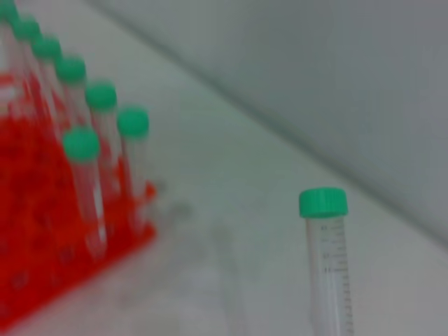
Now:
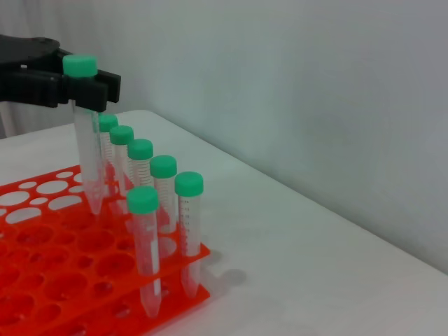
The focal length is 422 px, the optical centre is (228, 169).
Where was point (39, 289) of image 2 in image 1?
out of view
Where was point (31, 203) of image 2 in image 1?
out of view
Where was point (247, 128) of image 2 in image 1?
[190, 37]
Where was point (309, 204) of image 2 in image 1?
[256, 126]
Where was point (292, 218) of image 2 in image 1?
[239, 142]
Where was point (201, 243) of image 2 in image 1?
[146, 182]
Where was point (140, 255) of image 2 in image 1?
[81, 202]
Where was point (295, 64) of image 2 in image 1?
out of view
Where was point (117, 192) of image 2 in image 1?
[46, 119]
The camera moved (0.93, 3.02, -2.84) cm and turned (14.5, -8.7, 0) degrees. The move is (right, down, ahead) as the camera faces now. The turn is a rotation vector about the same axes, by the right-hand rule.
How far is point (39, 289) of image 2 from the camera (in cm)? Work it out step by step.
Match in image 1: out of view, so can't triangulate
Estimated depth ≈ 30.1 cm
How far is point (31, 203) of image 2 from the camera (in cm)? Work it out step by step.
Match in image 1: out of view, so can't triangulate
Estimated depth ≈ 39.8 cm
